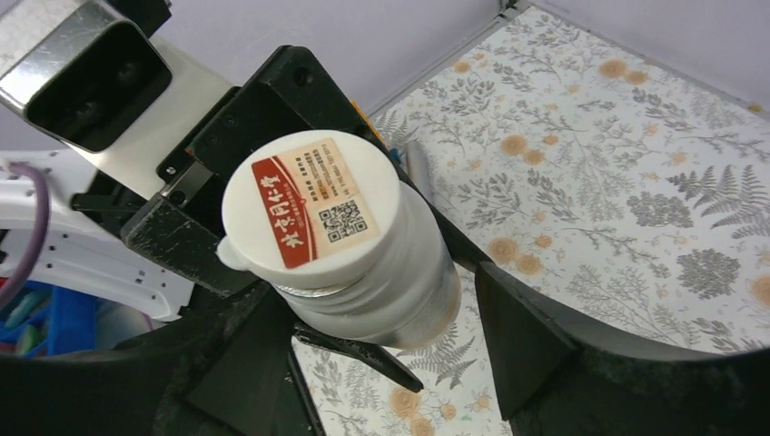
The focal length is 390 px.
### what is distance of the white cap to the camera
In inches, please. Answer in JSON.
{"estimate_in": 3.1}

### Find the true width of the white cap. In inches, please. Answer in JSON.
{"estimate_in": 1.5}

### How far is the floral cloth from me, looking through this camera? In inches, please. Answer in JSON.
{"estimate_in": 21.6}

